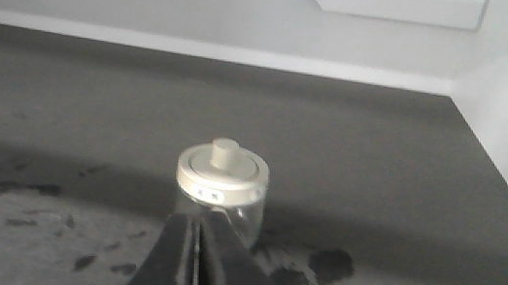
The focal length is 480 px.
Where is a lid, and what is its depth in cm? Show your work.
Pixel: (221, 174)
Edges: (177, 172), (267, 172)
Size in pixels = 267 - 177 = 90 px
Physical size ≈ 7.9 cm
Depth = focal length · physical size / size in pixels = 480 · 7.9 / 90 = 42.1 cm
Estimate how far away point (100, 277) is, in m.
0.399
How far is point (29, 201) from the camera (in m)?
0.487
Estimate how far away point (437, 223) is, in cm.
51.7
